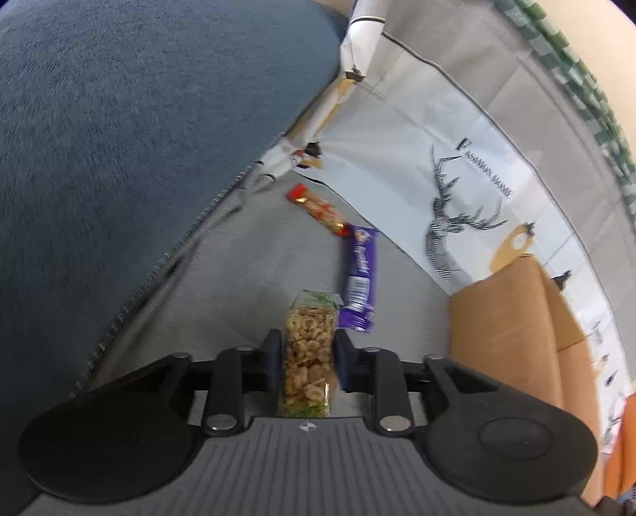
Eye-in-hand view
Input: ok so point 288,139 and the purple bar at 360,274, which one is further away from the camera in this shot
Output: I'd go with point 288,139.
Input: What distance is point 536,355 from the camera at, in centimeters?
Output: 20.4 centimeters.
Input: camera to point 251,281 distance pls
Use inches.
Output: About 8.9 inches.
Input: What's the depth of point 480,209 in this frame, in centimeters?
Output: Looks like 42.0 centimeters.
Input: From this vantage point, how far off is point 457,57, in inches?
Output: Roughly 12.4 inches from the viewpoint.
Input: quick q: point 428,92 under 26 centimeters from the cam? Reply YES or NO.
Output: NO
